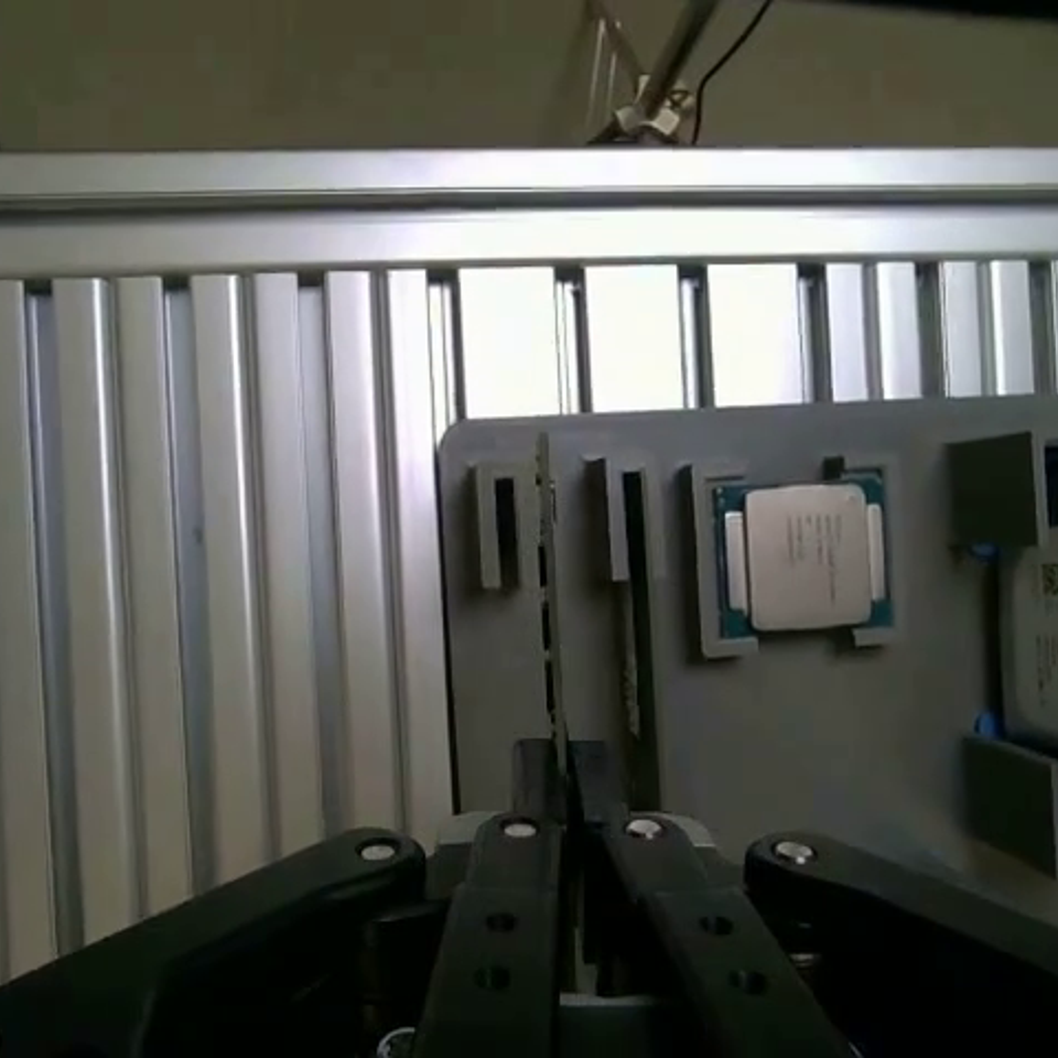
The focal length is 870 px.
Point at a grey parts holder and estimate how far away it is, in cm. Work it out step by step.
Pixel: (832, 732)
Opposite edges: (453, 694), (993, 668)
Size in pixels = √((993 - 453)² + (694 - 668)²) = 541 px
Actual size ≈ 17.0 cm
Distance from the camera = focal length · actual size / size in pixels = 870 · 17.0 / 541 = 27.3 cm
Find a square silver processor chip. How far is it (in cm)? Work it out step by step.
Pixel: (812, 563)
Opposite edges: (809, 484), (817, 627)
Size in pixels = √((817 - 809)² + (627 - 484)²) = 143 px
Actual size ≈ 4.2 cm
Distance from the camera = focal length · actual size / size in pixels = 870 · 4.2 / 143 = 25.6 cm
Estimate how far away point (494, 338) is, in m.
0.268
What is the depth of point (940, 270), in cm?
28.3
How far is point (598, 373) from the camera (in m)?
0.270
